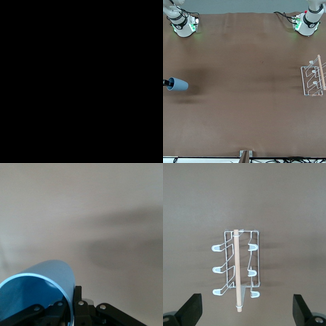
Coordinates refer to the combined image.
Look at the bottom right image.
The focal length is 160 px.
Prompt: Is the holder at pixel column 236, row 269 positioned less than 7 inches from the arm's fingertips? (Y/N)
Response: N.

